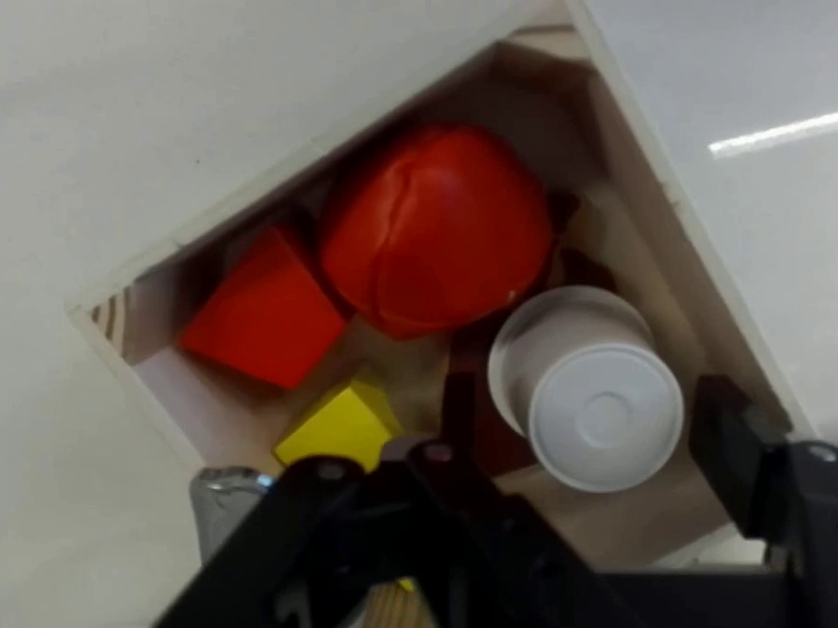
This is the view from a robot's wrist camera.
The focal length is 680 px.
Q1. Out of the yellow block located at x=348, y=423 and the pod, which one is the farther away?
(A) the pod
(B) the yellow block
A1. B

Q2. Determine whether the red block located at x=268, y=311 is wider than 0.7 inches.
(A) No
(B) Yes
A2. B

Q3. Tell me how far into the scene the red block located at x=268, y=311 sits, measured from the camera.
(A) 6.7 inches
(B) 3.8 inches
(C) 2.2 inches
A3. A

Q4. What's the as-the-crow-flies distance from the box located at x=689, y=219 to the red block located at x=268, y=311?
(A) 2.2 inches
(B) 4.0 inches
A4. B

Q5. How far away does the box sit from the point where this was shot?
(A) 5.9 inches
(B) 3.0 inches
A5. A

